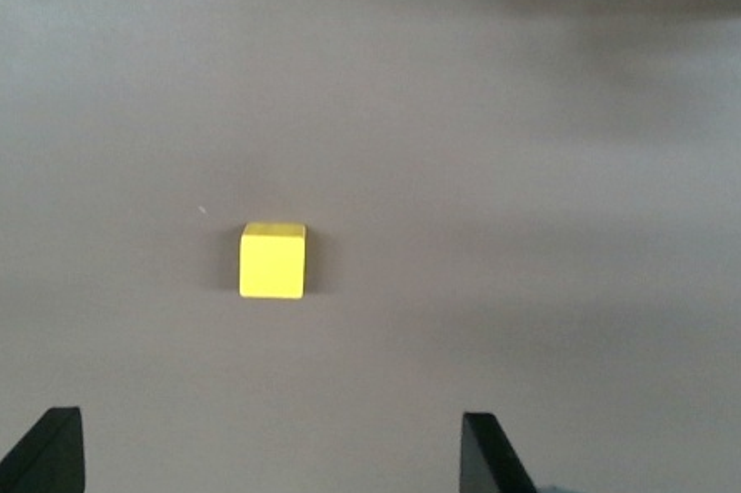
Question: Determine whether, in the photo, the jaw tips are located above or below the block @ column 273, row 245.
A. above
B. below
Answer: B

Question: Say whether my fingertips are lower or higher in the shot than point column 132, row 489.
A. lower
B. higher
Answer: B

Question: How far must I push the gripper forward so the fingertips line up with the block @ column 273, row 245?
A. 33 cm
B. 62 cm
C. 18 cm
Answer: A

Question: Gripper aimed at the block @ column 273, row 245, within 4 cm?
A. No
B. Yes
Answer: B

